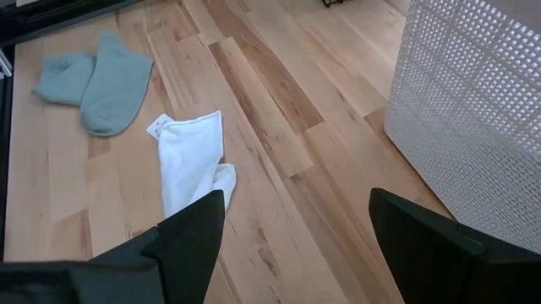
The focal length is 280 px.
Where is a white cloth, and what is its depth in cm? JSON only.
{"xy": [188, 172], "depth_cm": 33.4}
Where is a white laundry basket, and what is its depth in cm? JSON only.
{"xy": [473, 111], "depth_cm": 19.5}
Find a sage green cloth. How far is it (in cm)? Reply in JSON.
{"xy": [102, 80], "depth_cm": 42.6}
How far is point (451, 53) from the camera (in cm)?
19.1
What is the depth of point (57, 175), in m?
0.35
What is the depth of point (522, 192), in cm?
18.9
